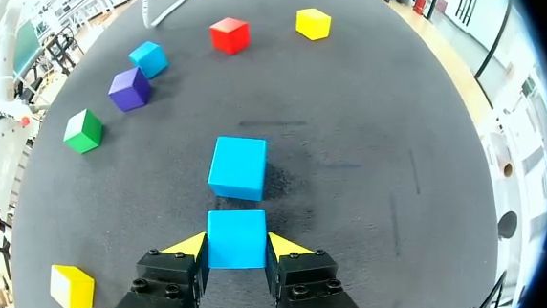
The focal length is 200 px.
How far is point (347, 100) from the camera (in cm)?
16.0
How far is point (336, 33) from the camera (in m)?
0.207
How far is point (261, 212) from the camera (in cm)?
9.9
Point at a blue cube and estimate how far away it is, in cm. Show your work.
Position in the image: (236, 235)
Opposite edges: (207, 240), (266, 240)
Size in pixels = 266 - 207 = 59 px
True size: about 2.8 cm
Distance = focal length * true size / size in pixels = 200 * 2.8 / 59 = 9.5 cm
